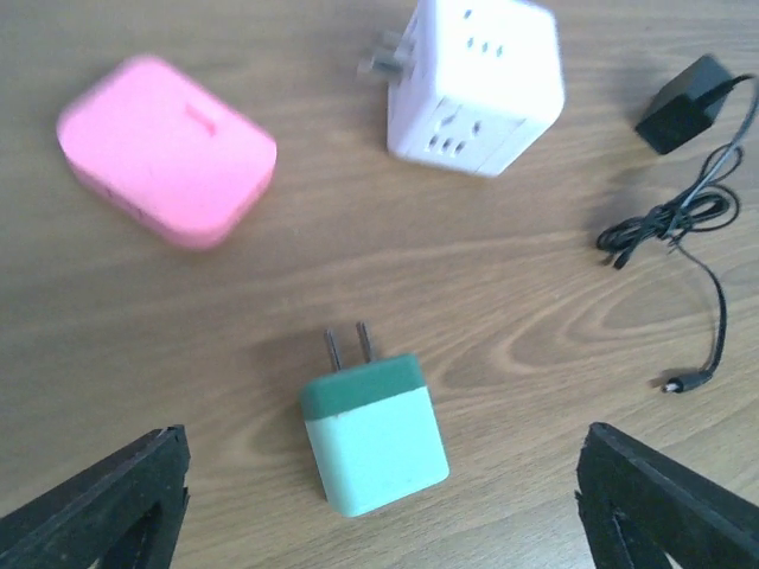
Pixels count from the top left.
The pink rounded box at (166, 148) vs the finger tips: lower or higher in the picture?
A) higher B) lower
A) higher

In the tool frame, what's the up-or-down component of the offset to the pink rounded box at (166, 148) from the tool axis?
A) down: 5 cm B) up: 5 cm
B) up: 5 cm

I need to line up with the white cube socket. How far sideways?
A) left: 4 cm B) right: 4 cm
B) right: 4 cm

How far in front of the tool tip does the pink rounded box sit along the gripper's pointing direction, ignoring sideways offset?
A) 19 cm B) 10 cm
B) 10 cm

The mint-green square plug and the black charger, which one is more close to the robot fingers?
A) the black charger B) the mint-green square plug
B) the mint-green square plug

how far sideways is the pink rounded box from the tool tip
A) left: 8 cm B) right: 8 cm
A) left: 8 cm

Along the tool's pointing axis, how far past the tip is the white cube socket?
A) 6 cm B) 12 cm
B) 12 cm

